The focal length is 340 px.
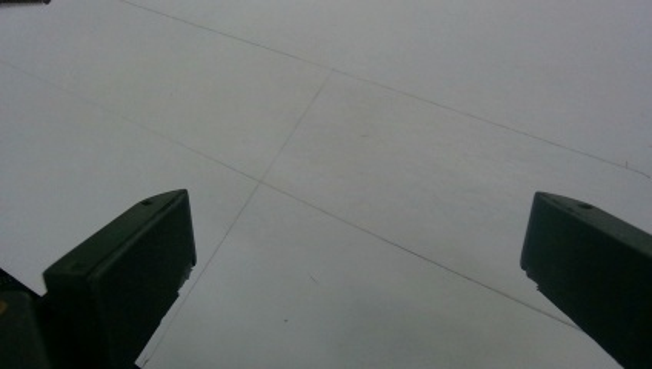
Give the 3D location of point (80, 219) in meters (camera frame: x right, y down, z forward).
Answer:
(-0.144, 0.021, 0.196)

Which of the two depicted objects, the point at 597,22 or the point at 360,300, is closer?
the point at 360,300

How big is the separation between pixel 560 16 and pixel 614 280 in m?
0.240

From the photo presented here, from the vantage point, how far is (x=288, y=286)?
170mm

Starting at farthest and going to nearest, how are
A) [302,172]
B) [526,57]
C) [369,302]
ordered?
[526,57]
[302,172]
[369,302]

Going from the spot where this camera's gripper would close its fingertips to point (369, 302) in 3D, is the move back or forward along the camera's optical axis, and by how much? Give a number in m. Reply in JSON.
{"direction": "forward", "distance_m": 0.051}

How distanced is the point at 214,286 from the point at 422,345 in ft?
0.348

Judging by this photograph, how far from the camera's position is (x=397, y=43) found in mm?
232

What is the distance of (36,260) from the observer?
18.7 centimetres

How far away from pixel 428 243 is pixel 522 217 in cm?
5.2

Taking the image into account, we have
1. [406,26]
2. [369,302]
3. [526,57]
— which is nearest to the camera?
[369,302]

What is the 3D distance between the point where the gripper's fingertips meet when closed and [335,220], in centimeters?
7.2

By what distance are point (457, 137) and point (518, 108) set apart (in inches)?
1.74

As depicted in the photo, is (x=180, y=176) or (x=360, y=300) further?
(x=180, y=176)

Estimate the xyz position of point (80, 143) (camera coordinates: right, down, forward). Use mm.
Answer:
(-162, -27, 219)

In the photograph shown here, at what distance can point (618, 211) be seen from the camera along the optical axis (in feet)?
0.563

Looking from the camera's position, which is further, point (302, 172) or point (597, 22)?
point (597, 22)

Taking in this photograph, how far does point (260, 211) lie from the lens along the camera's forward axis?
189 mm

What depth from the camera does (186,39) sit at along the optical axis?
253mm

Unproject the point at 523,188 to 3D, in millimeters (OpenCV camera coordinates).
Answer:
(108, 2, 181)

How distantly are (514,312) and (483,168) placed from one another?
3.01 inches

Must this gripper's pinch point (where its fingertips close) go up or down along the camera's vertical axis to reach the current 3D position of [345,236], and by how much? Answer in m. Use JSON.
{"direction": "down", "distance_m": 0.021}

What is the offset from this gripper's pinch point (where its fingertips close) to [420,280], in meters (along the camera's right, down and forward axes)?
(0.039, 0.041, 0.054)

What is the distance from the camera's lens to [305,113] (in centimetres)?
21.4

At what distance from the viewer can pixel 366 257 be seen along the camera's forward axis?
0.173 meters

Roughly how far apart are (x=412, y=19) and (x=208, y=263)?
0.214 metres

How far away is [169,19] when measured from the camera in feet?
0.865
